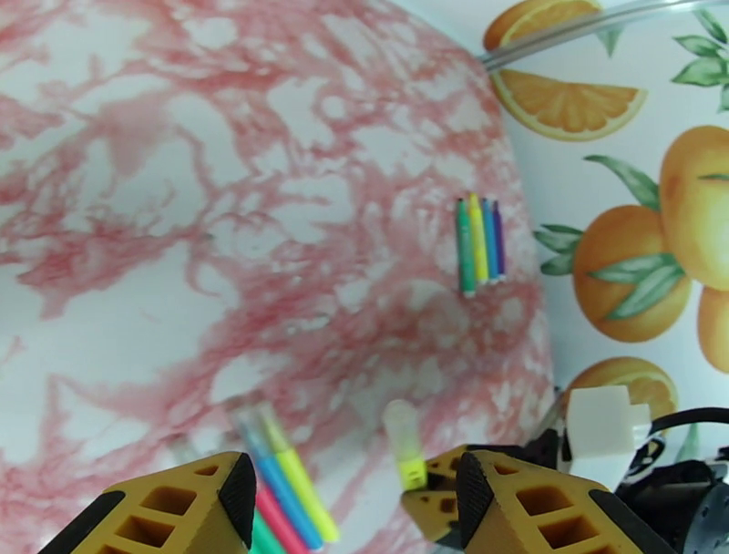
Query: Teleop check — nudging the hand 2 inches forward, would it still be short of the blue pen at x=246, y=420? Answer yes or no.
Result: Yes.
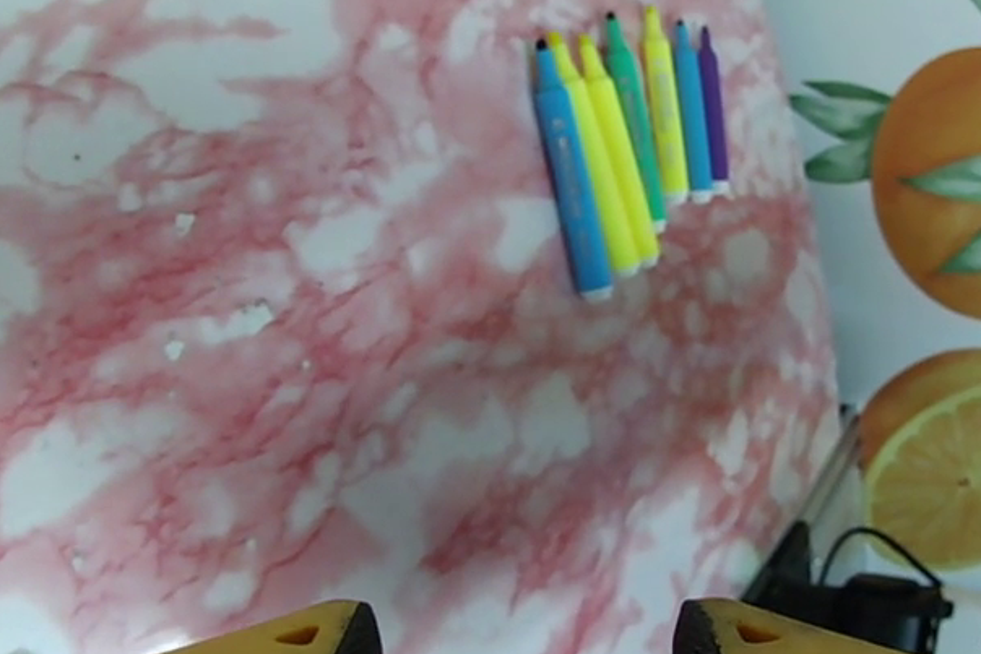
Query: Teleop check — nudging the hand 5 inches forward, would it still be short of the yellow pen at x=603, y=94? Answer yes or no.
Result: Yes.
